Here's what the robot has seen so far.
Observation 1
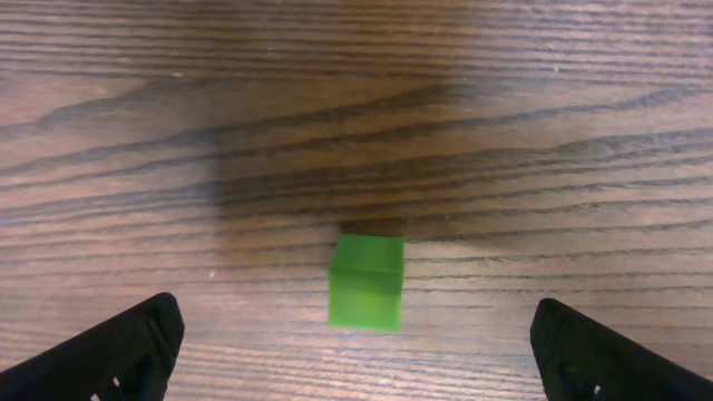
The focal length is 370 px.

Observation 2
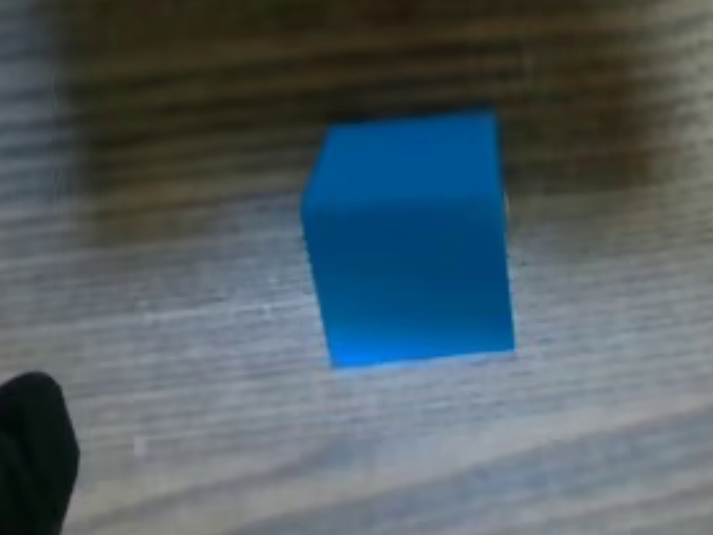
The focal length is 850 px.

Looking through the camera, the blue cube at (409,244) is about 108 millimeters away.
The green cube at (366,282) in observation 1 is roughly 25 millimeters across.
